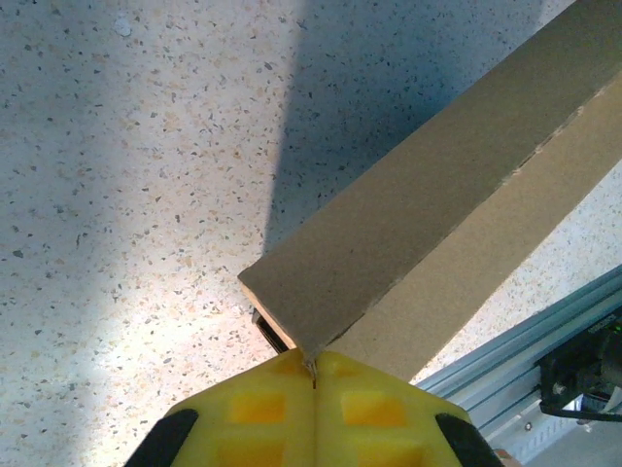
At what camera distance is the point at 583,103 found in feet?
0.435

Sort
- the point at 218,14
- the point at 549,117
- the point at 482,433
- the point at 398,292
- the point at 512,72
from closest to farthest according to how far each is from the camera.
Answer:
the point at 398,292
the point at 549,117
the point at 512,72
the point at 218,14
the point at 482,433

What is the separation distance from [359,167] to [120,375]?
186 mm

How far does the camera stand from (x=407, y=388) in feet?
0.231

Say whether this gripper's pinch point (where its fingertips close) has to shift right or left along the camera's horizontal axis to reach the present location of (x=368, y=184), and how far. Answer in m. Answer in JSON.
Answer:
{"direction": "right", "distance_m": 0.018}

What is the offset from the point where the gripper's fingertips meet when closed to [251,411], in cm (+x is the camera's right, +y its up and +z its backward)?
(-1.3, 0.0, 2.2)

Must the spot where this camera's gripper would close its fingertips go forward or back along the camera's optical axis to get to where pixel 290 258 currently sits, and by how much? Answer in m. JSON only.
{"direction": "forward", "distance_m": 0.021}

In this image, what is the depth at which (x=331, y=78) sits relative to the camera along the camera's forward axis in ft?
0.742

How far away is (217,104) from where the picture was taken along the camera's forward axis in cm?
20.1

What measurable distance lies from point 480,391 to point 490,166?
0.302 metres

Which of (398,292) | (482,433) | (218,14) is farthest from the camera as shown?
(482,433)

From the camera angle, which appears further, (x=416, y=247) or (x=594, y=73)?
(x=594, y=73)

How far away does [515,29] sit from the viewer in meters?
0.283

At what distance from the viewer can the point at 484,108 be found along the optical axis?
145 millimetres

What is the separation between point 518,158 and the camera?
122mm

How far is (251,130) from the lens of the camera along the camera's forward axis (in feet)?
0.693

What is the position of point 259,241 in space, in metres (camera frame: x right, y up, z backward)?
(-0.030, -0.005, -0.226)

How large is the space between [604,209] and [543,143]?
0.343 meters

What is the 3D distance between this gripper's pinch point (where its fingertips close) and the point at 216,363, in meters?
0.155

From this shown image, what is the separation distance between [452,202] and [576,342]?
0.402 metres

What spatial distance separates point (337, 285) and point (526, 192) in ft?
0.258

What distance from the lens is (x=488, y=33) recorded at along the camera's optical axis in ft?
0.894

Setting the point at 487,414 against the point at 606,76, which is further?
the point at 487,414

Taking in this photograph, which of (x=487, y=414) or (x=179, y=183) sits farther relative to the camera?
(x=487, y=414)

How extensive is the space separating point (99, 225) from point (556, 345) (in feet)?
1.437

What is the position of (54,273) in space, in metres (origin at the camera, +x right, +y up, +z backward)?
(-0.125, -0.020, -0.183)

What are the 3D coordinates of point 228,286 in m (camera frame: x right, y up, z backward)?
(-0.048, -0.031, -0.223)
